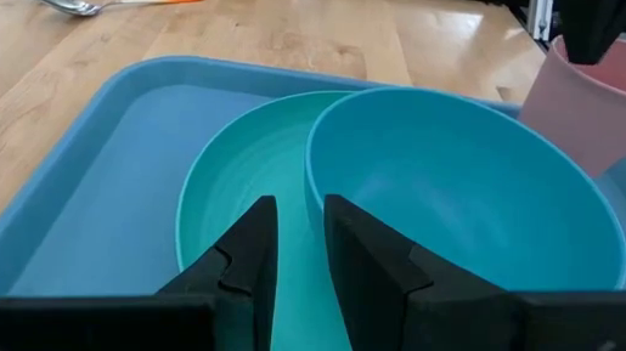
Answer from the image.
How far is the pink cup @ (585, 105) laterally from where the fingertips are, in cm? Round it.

I'd say 19 centimeters to the right.

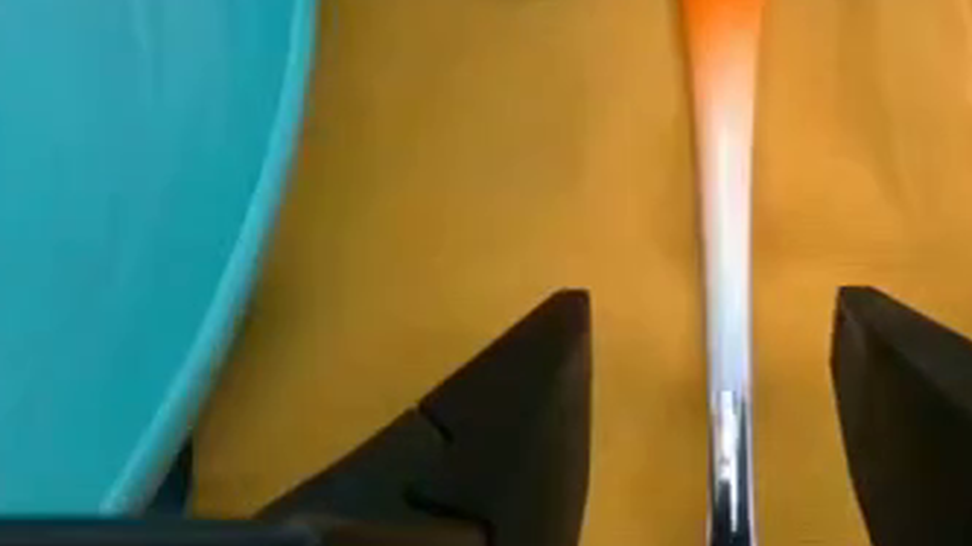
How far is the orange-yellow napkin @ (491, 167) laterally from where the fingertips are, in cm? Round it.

I'd say 3 centimeters to the left.

